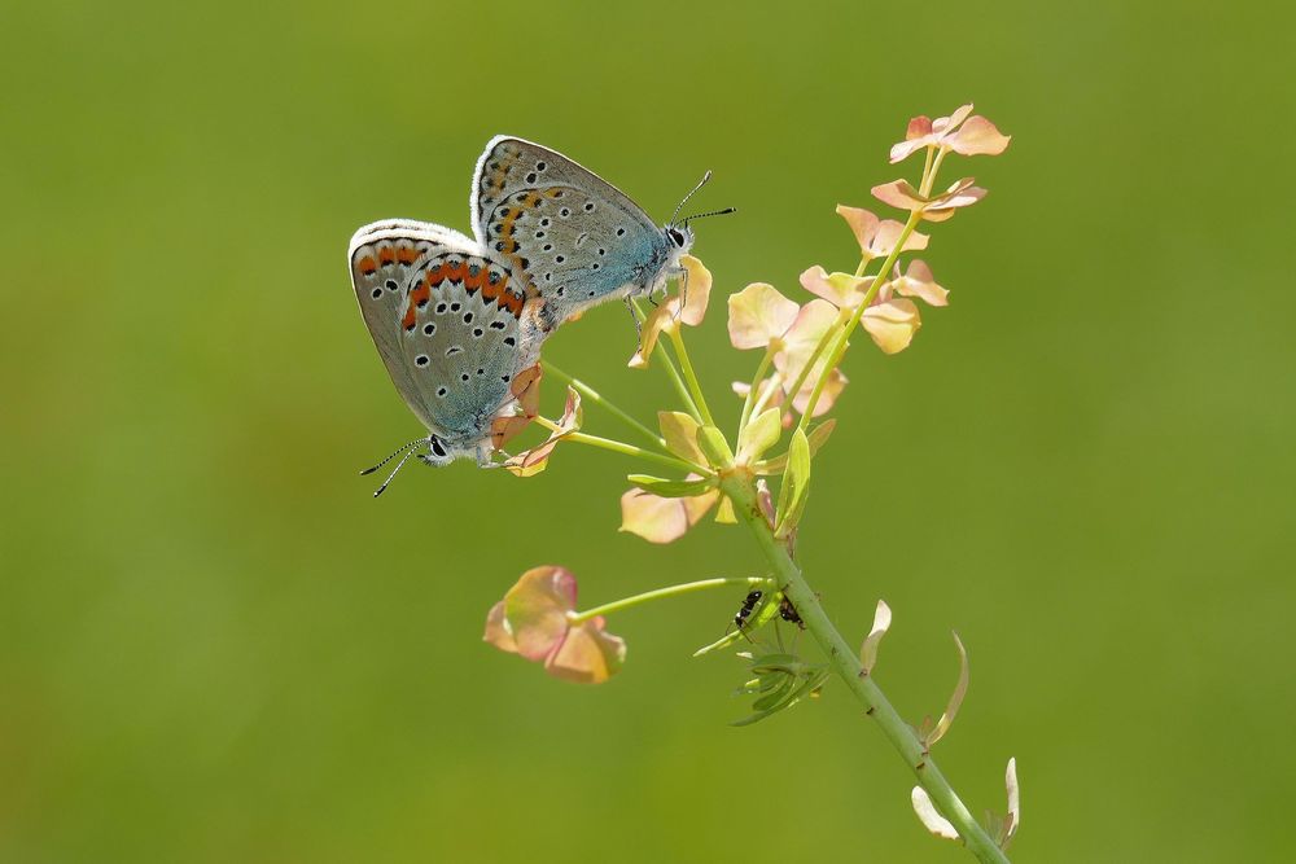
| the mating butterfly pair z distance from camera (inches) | 6.1 |
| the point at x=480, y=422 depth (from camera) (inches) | 6.0 |
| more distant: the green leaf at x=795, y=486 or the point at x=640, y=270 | point at x=640, y=270 |
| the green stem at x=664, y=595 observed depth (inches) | 5.1 |
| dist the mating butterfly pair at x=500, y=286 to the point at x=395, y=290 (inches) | 0.3 |
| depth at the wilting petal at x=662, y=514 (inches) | 5.8 |
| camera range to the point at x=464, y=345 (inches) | 6.0 |
